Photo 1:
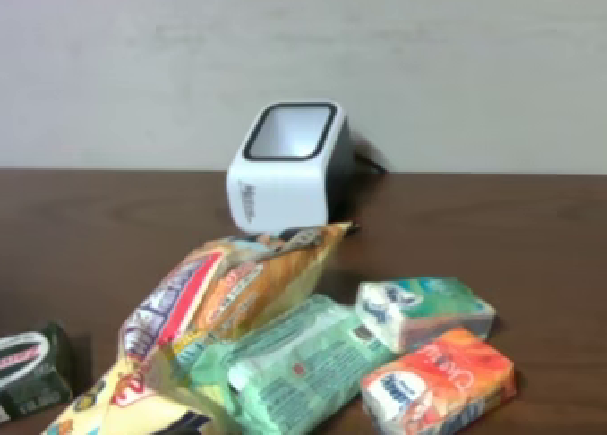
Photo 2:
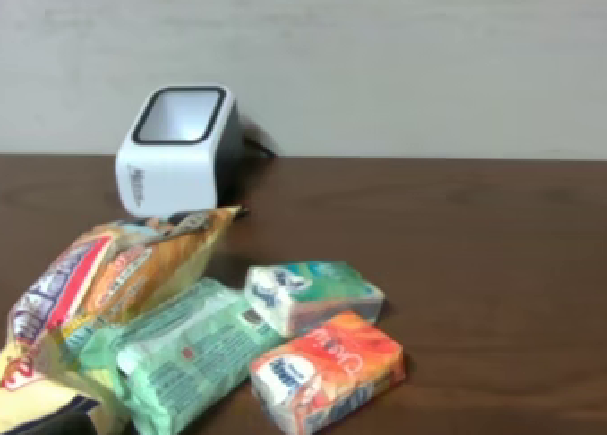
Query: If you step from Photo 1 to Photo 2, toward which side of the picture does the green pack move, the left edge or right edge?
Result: left edge
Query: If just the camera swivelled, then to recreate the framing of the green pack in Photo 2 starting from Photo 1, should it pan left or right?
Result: right
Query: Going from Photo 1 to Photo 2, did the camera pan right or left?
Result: right
